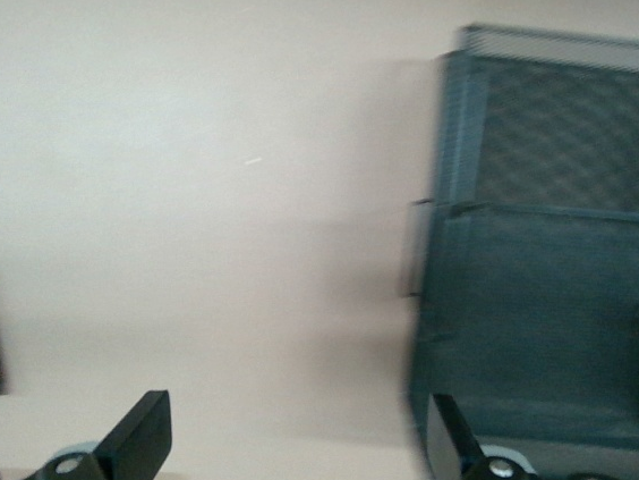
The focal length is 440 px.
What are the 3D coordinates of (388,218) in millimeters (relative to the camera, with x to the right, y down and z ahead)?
(64, -20, 411)

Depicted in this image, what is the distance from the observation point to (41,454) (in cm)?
44.7

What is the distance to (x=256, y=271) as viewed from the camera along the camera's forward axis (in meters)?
0.421

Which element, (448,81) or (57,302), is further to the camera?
(57,302)

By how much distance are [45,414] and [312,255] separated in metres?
0.314

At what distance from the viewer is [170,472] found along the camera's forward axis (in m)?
0.444

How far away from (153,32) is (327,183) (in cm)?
21.0

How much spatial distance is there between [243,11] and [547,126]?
0.297 meters

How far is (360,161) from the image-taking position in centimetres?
40.7

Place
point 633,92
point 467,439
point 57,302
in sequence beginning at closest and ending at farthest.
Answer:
point 467,439 < point 633,92 < point 57,302

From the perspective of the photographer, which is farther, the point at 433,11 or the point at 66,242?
the point at 66,242

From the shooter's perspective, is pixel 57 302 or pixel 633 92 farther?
pixel 57 302

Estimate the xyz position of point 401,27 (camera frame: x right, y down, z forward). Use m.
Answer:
(0.074, -0.191, 0.394)

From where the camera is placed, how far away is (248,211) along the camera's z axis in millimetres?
416

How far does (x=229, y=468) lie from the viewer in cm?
44.1

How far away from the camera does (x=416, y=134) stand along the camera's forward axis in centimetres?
40.2

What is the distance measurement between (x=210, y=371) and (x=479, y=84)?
0.372 meters

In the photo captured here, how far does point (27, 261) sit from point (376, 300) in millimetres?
339

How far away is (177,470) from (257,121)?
355mm

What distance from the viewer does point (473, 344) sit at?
0.410 meters

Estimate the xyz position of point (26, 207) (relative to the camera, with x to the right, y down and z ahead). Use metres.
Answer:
(-0.279, -0.031, 0.423)

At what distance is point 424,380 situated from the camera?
0.414 metres

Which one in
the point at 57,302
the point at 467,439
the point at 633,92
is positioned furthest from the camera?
the point at 57,302
